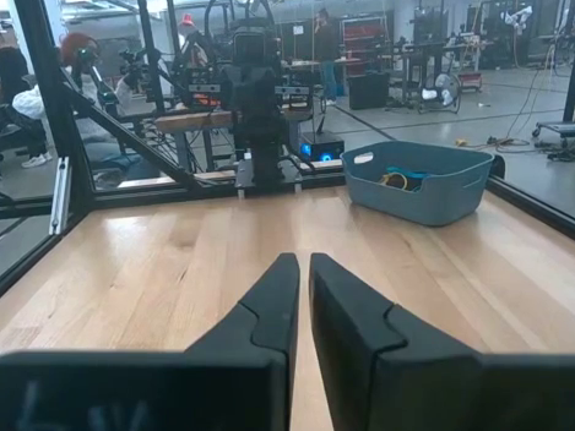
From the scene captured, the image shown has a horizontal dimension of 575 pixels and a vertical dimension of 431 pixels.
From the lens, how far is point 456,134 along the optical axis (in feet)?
10.689

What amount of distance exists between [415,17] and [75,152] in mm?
4029

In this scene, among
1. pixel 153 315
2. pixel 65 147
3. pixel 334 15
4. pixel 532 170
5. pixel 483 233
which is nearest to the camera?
pixel 153 315

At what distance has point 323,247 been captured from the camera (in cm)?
53.4

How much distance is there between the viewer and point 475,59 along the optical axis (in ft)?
13.368

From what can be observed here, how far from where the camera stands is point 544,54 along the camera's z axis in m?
4.018

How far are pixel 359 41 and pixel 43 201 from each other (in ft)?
12.309

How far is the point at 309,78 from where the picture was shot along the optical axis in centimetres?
67.8

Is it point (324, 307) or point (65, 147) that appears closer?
point (324, 307)

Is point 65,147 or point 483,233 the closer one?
point 483,233

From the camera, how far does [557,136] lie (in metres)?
3.315

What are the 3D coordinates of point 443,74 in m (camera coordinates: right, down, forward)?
(1.546, -1.414, 4.062)

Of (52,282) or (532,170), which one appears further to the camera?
(532,170)

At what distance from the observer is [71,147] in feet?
2.292

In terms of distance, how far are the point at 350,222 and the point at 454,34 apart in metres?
4.134

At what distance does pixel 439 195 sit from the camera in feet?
1.758

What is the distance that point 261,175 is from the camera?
74.7cm

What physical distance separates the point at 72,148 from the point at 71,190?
80 mm

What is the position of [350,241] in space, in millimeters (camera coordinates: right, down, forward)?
(83, 35, 544)

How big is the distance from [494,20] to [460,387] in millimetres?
4816

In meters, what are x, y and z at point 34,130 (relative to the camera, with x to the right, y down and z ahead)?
(-0.551, -0.186, 0.831)

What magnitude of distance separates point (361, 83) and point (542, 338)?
13.035 ft

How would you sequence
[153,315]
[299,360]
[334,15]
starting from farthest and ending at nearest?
[334,15] → [153,315] → [299,360]
